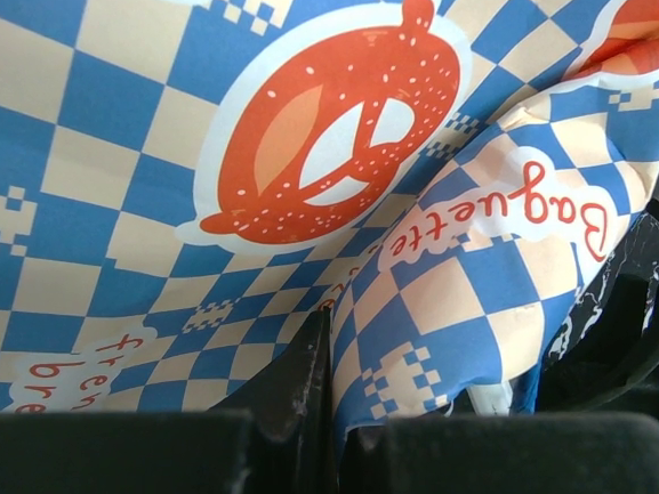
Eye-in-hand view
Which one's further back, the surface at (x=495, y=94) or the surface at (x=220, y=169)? the surface at (x=495, y=94)
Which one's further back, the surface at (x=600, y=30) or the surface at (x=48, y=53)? the surface at (x=600, y=30)
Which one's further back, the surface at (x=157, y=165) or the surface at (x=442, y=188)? the surface at (x=442, y=188)
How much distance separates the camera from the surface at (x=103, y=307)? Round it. 0.11 metres
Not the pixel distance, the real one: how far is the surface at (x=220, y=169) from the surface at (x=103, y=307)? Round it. 0.04 metres
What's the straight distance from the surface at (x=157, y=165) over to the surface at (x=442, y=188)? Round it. 0.06 metres
